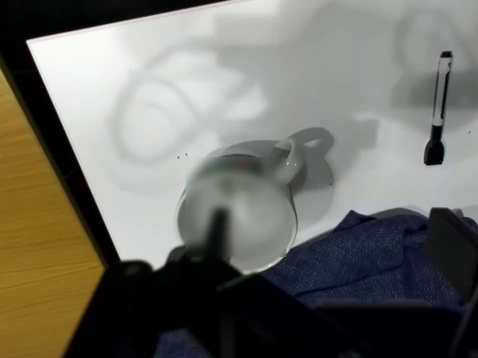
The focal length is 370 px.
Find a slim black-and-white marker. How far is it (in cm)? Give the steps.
Position in the image: (433, 150)
Edge pixels: (433, 164), (443, 51)
Apparent span = √((443 − 433)² + (164 − 51)²) = 113 px
Physical span ≈ 12.1 cm
Depth = focal length × physical span / apparent span = 370 × 12.1 / 113 = 39.6 cm
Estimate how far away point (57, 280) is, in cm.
51.3
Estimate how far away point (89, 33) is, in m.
0.365
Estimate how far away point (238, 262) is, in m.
0.397
